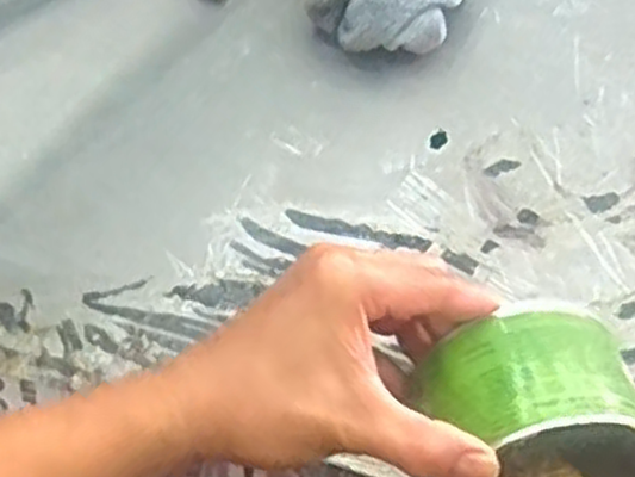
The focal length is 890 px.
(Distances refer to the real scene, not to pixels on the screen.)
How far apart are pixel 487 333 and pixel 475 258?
0.590 feet

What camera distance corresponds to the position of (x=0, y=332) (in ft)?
1.781

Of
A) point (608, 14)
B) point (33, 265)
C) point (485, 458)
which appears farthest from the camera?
point (608, 14)

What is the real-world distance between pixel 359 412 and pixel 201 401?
6.0cm

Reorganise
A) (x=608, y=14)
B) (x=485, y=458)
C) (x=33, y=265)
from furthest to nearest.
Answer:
1. (x=608, y=14)
2. (x=33, y=265)
3. (x=485, y=458)

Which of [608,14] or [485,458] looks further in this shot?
[608,14]

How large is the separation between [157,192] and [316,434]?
0.300 metres

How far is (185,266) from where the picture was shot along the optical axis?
0.559 m

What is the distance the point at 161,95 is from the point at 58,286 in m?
0.169

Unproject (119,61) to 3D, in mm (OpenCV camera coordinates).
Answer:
(-148, -133, 678)

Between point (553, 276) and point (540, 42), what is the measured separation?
8.33 inches

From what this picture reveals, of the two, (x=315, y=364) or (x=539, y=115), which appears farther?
(x=539, y=115)

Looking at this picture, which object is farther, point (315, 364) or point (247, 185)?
point (247, 185)

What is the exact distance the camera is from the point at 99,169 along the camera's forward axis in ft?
2.021

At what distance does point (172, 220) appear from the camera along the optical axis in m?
0.582

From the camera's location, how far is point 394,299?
1.154 feet

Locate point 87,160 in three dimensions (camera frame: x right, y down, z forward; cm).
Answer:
(-15.8, -5.4, 62.3)

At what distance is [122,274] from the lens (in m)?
0.561

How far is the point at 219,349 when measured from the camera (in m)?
0.351

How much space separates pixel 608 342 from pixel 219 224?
0.279 m

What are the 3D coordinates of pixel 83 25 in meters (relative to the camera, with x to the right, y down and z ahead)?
(-0.181, -0.166, 0.704)

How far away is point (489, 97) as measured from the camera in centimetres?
62.3

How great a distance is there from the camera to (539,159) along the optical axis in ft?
1.924
